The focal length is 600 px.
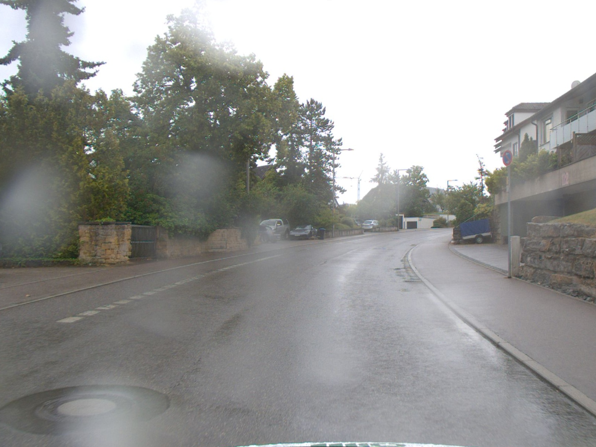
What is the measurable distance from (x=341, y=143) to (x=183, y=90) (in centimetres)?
3688

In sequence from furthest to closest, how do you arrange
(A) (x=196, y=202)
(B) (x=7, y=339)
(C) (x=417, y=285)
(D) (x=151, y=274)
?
1. (A) (x=196, y=202)
2. (D) (x=151, y=274)
3. (C) (x=417, y=285)
4. (B) (x=7, y=339)

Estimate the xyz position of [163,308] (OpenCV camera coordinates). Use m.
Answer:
(-2.37, 1.43, 10.76)

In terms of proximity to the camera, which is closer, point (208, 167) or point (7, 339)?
point (7, 339)

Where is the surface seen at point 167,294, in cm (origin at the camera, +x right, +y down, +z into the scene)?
(-269, 140, 1257)

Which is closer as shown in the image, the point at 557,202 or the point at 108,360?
the point at 108,360

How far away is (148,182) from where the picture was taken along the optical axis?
78.5 feet

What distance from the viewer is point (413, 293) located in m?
13.4

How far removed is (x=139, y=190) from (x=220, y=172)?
5.79m

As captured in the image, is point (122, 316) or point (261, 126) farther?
point (261, 126)

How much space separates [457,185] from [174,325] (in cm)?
4310

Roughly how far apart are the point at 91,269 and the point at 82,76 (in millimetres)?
12345

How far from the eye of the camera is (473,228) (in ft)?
142

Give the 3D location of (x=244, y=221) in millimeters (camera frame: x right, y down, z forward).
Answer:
(-2868, -120, 32751)

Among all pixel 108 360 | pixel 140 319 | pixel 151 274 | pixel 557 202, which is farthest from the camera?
pixel 557 202

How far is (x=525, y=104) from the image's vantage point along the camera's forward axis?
5319cm

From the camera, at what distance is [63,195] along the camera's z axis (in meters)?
19.4

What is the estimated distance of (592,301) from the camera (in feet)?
34.2

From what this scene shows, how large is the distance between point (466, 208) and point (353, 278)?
32.1 metres

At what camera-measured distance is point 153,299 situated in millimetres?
11893

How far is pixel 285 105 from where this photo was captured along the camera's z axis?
28694 mm

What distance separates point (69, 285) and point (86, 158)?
6.75m

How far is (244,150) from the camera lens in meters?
31.4
